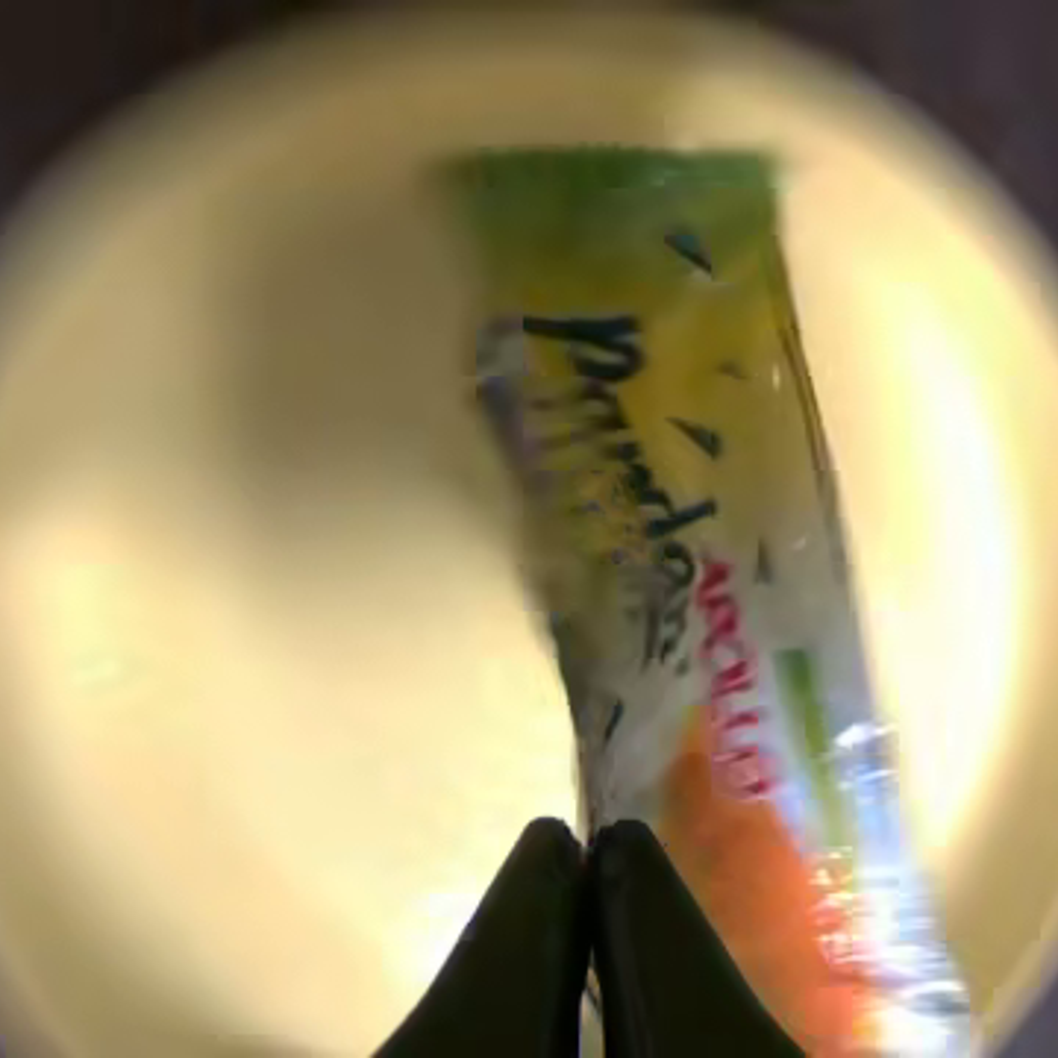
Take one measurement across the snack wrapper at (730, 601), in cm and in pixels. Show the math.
Actual span ≈ 5.1 cm
Edge pixels: (556, 642), (845, 575)
Span in pixels = √((845 - 556)² + (642 - 575)²) = 297 px
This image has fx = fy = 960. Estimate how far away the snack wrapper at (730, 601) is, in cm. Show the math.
Depth = focal length × actual span / span in pixels = 960 × 5.1 / 297 = 16.5 cm
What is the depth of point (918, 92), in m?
0.166
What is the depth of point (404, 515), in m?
0.155
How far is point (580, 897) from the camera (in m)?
0.081
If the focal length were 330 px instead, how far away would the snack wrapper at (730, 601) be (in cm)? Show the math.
Depth = focal length × actual span / span in pixels = 330 × 5.1 / 297 = 5.7 cm
